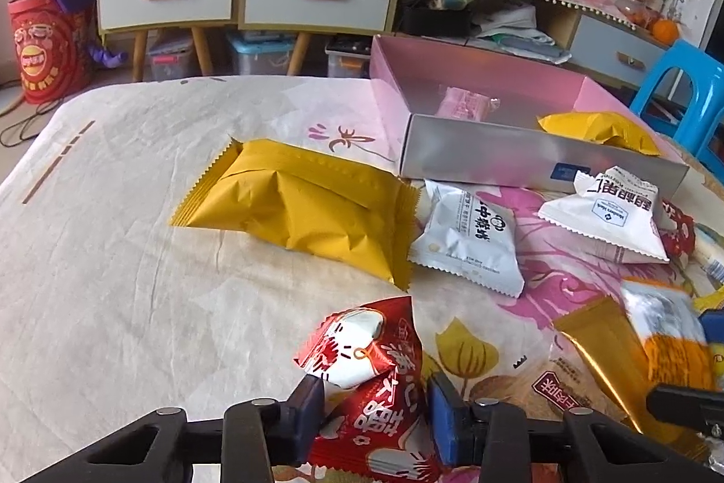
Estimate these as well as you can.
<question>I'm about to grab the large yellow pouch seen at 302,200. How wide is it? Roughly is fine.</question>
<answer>5 cm</answer>
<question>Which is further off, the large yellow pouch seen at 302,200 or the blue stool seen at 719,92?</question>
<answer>The blue stool</answer>
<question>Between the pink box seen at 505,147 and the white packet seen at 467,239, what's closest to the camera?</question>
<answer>The white packet</answer>
